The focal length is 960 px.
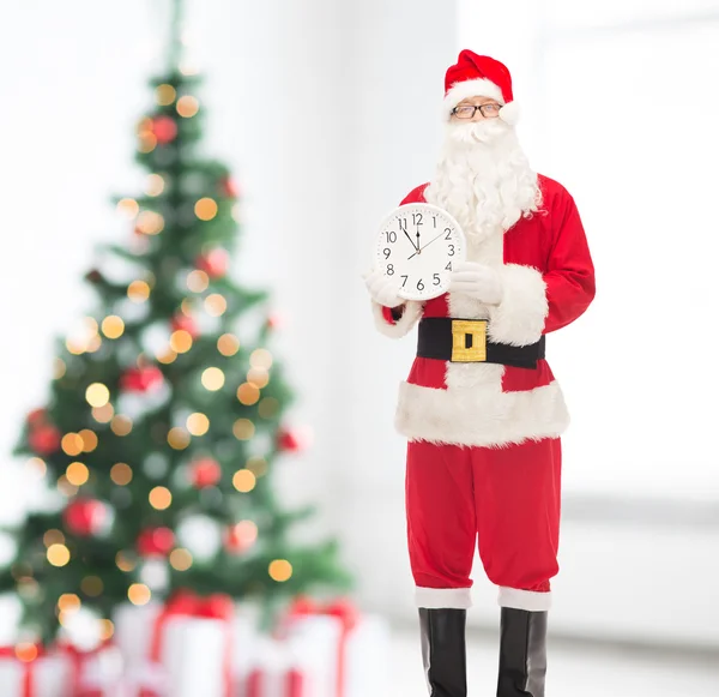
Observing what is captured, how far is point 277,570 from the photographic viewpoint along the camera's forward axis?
248 centimetres

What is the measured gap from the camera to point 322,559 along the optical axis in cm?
254

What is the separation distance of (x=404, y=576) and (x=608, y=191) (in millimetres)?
1545

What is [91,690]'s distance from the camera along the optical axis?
2.15 meters

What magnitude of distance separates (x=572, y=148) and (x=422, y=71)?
2.01 ft

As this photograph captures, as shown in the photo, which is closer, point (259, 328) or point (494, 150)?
point (494, 150)

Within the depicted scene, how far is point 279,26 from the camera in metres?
3.60

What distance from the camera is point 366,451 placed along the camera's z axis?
3594 millimetres

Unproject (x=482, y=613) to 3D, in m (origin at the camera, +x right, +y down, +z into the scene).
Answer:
(0.43, 0.92, 3.32)

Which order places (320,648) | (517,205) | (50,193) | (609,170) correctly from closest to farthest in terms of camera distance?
(517,205) → (320,648) → (50,193) → (609,170)

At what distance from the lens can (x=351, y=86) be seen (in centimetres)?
367

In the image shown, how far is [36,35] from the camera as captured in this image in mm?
2721

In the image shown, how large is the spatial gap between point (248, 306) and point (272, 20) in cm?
153

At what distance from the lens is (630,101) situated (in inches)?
128

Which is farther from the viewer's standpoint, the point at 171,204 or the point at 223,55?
the point at 223,55

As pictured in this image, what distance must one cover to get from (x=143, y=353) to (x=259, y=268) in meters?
1.14

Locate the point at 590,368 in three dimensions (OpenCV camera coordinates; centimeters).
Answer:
(79, 7, 327)

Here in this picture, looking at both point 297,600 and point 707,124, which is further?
point 707,124

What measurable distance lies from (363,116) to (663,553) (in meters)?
1.89

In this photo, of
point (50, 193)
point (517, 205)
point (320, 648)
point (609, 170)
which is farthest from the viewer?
point (609, 170)

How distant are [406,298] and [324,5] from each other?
259cm

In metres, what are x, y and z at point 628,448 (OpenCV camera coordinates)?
(0.91, 0.34, 3.23)

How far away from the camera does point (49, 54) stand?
109 inches
